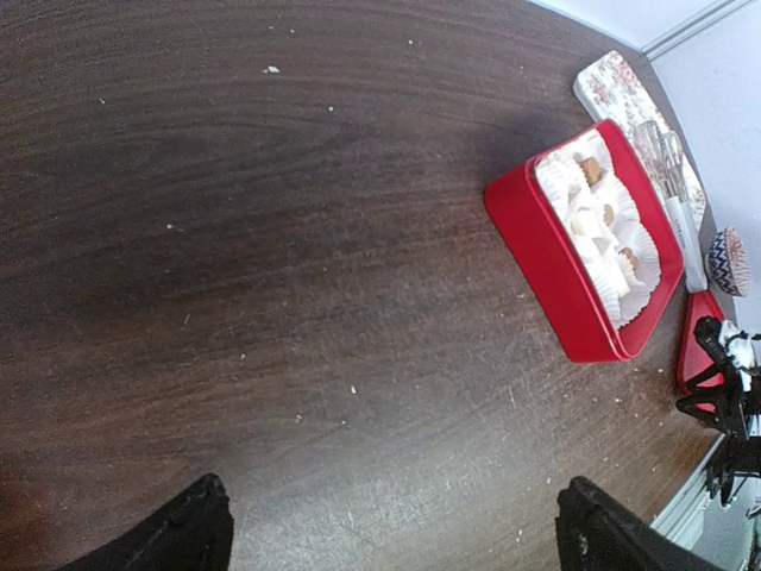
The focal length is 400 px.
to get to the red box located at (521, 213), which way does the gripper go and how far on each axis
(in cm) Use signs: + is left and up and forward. [-9.6, +2.6, +22.7]
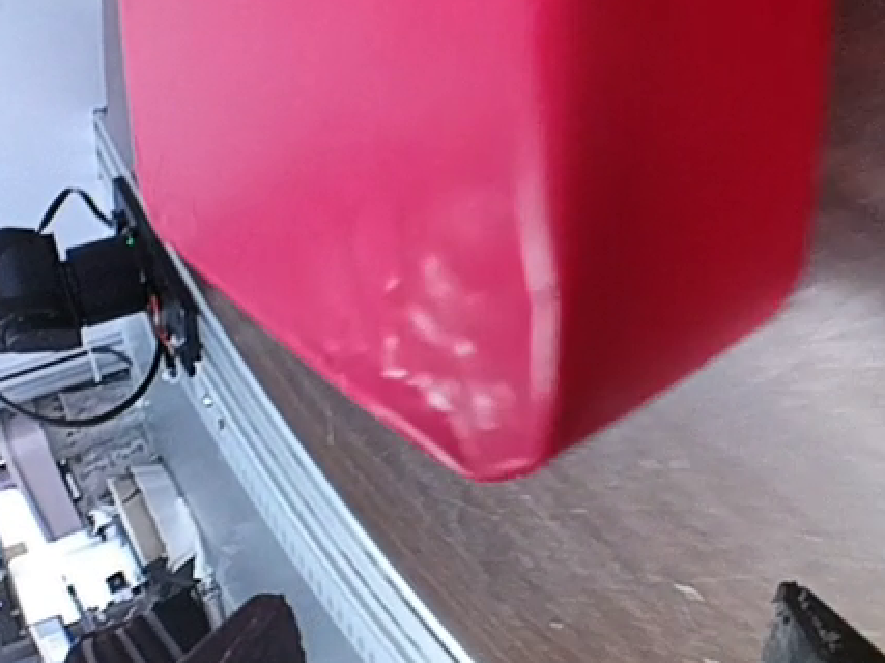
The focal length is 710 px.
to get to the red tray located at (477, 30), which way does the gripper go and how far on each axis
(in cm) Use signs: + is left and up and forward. [+0.6, +8.1, +0.9]
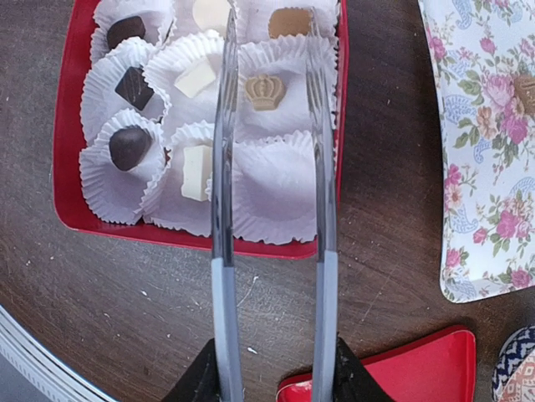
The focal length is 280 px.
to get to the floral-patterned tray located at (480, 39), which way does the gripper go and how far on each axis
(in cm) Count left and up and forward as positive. [-16.4, +13.9, +13.4]
